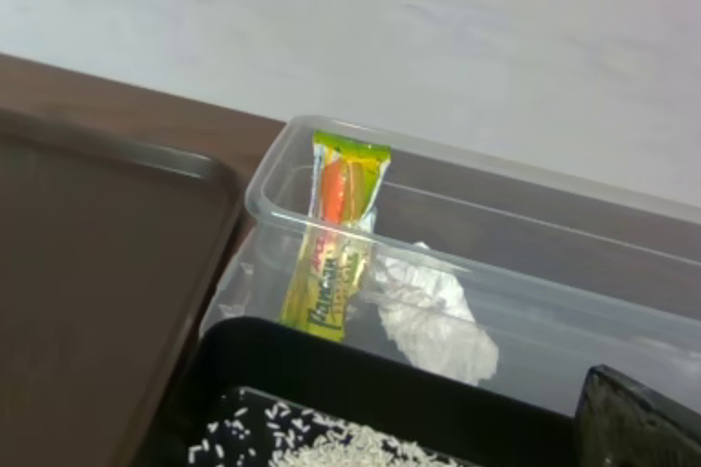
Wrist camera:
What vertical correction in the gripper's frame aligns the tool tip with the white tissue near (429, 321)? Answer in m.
down 0.123 m

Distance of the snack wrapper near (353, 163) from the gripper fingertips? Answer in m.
around 0.266 m

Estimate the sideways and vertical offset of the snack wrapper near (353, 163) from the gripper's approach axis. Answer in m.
right 0.046 m, then down 0.050 m

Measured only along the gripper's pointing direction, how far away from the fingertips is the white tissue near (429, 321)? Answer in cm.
around 20.1 cm

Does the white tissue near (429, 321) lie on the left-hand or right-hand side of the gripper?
right

